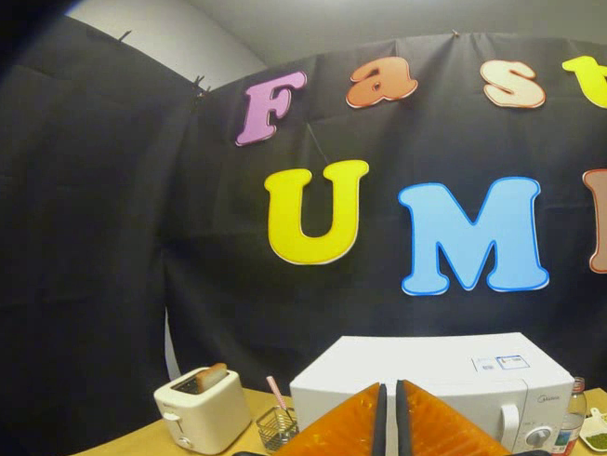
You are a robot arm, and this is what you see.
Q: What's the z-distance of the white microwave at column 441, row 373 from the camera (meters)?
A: The camera is 0.354 meters from the white microwave at column 441, row 373.
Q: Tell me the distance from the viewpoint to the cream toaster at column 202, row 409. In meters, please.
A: I'd estimate 0.451 meters.
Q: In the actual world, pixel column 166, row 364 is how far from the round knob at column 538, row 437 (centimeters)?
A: approx 112.4 centimeters
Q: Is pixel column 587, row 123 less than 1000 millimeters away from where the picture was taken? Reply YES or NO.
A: YES
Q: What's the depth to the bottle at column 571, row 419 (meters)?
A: Estimated at 0.217 meters.
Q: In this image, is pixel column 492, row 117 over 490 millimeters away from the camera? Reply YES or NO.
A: YES
